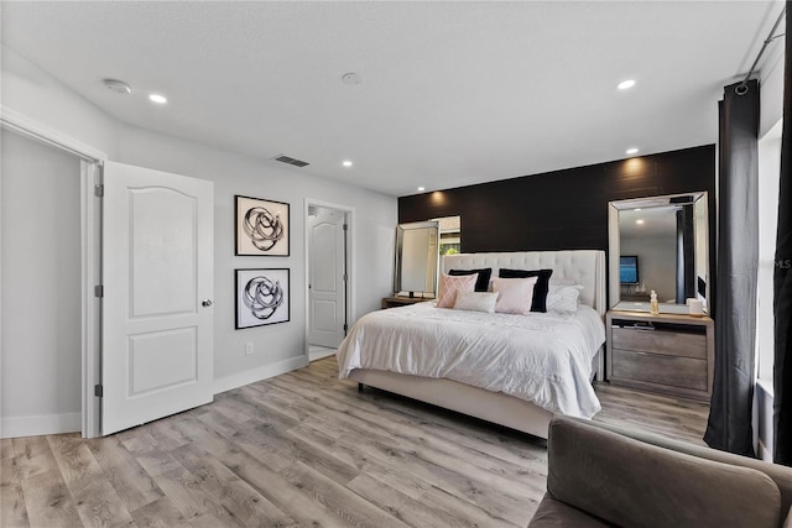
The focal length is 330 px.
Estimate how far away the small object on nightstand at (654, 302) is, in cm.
347.9
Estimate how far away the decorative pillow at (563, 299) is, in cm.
355.5
